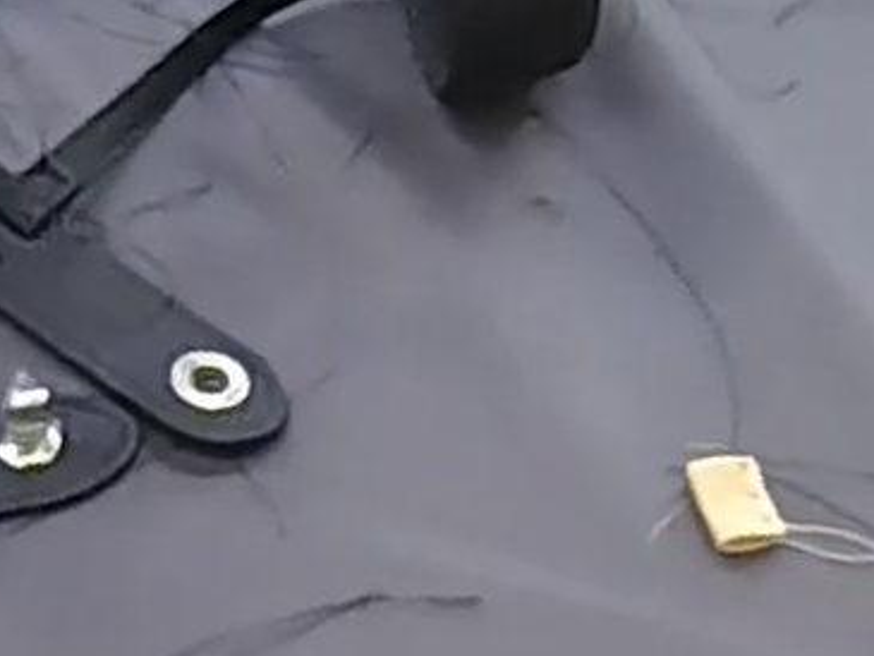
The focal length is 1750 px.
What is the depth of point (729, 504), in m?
0.346
